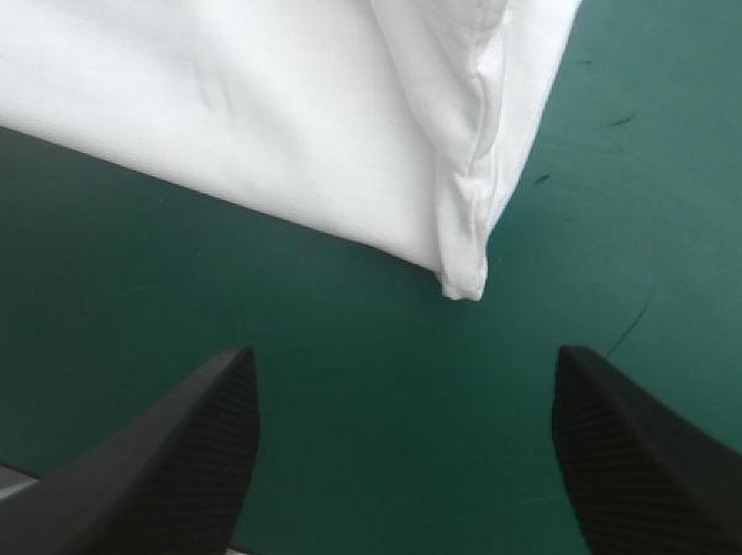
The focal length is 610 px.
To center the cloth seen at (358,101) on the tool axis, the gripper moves 14 mm left and 40 mm up.
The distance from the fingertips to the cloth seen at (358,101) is 123 mm.
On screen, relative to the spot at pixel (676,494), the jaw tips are higher.
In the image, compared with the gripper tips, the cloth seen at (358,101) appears higher.
